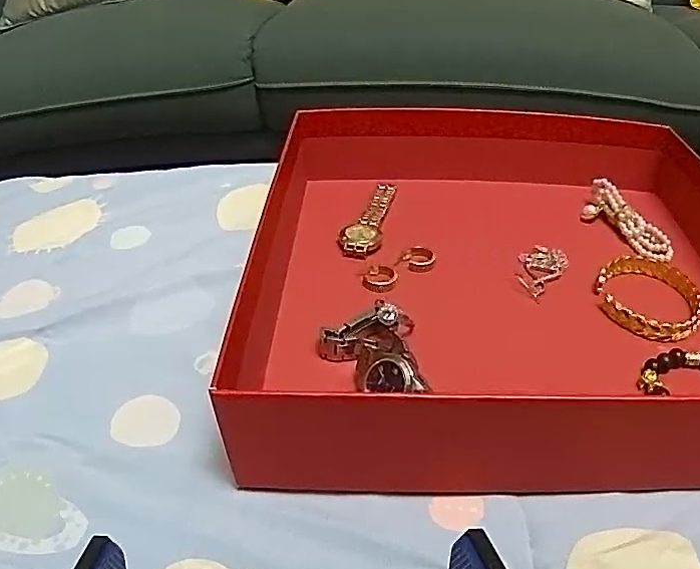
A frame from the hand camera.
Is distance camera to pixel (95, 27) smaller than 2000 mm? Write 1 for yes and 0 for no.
1
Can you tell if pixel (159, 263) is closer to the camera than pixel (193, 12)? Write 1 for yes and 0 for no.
1
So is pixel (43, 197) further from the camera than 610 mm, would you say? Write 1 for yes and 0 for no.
0
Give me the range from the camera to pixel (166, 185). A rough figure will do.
407 mm
